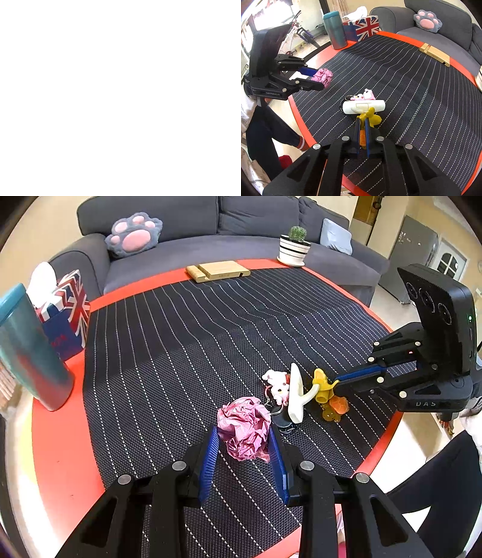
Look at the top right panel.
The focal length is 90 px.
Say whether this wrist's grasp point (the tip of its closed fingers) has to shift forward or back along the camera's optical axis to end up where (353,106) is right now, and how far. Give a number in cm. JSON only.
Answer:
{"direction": "forward", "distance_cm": 2.6}

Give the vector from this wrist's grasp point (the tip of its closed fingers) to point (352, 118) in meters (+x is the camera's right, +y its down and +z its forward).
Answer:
(-0.017, 0.001, 0.037)

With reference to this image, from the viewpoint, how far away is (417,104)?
6.11 inches

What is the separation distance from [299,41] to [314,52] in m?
1.356

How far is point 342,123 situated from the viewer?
0.163 meters

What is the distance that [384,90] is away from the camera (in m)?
0.186

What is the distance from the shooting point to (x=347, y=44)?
1.117ft

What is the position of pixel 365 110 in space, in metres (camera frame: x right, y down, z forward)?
(0.007, 0.021, 0.154)

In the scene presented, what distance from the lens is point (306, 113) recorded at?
0.185 meters

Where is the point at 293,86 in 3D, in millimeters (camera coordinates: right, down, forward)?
(-106, -18, 115)

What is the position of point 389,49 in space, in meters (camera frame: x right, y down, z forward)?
(0.095, -0.162, 0.273)

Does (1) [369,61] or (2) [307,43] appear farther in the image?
(2) [307,43]

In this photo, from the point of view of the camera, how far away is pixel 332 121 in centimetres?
16.7

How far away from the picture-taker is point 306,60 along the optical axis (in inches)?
46.25

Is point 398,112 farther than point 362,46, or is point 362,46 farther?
point 362,46

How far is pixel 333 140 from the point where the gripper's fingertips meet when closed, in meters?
0.066

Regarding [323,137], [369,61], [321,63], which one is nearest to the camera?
[323,137]

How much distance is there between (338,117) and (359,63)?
6.07 inches

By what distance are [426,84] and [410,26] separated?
0.778 m

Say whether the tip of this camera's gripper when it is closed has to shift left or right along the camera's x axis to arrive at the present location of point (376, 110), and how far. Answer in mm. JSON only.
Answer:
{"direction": "right", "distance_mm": 24}

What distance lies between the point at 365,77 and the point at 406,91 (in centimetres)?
9.8

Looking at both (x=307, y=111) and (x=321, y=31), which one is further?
(x=321, y=31)

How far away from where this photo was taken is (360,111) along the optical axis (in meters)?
0.154

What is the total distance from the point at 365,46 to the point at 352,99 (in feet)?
0.767

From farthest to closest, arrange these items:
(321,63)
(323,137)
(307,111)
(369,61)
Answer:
(321,63) > (369,61) > (307,111) > (323,137)

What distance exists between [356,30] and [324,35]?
8.026 feet

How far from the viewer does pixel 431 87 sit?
170 mm
